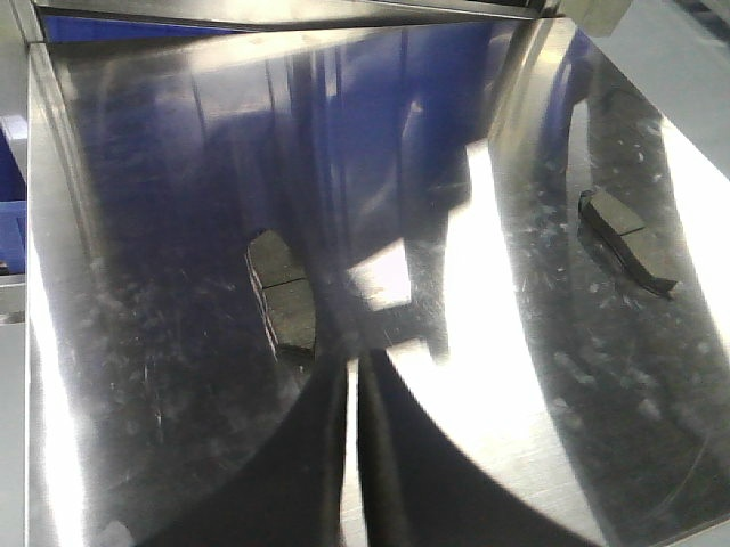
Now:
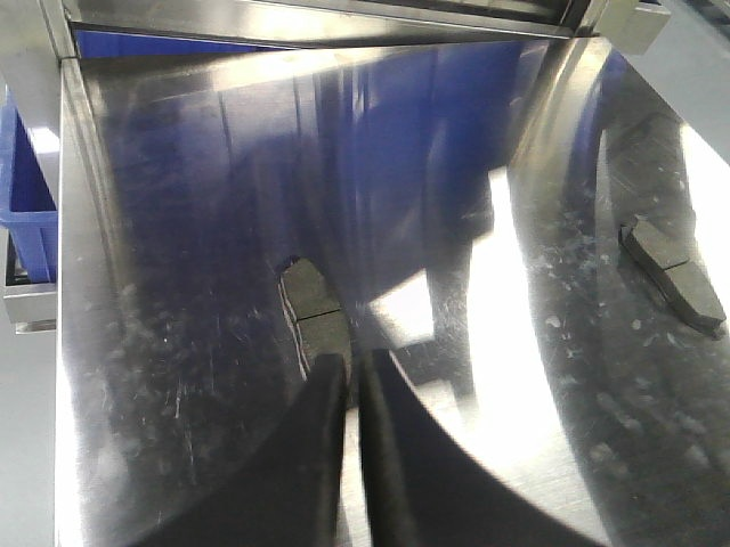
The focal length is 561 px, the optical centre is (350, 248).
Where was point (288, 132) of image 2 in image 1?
[260, 111]
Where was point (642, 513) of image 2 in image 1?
[596, 462]
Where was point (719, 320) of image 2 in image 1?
[673, 282]
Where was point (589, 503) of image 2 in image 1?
[545, 452]
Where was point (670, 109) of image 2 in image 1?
[631, 86]
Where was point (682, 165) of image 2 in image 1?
[642, 138]
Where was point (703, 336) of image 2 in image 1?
[657, 298]
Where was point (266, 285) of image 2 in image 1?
[234, 256]
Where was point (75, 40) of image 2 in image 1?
[43, 25]
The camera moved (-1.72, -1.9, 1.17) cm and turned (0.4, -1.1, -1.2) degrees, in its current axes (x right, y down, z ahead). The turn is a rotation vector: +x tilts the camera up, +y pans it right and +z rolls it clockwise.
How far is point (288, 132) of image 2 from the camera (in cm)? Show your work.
Match in image 1: (260, 111)
Lens distortion: small
With the camera's turn undone = (260, 111) rotated by (-0.4, 1.1, 1.2) degrees = (274, 114)
Disparity in y = 114 - 132 = -18 px
Pixels from centre = 114 - 248 = -134 px
Depth = (focal length * move down - pixels from centre * move ahead) / disparity = (561 * (-1.9) - (-134) * 1.17) / (-18) = (-1065.9 - (-156.78)) / (-18) = -909.12 / (-18) = 50.5 cm
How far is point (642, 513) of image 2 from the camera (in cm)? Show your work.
Match in image 1: (596, 462)
Lens distortion: small
With the camera's turn undone = (596, 462) rotated by (-0.4, 1.1, 1.2) degrees = (605, 474)
Disparity in y = 474 - 513 = -39 px
Pixels from centre = 474 - 248 = 226 px
Depth = (focal length * move down - pixels from centre * move ahead) / disparity = (561 * (-1.9) - 226 * 1.17) / (-39) = (-1065.9 - 264.42) / (-39) = -1330.32 / (-39) = 34.1 cm
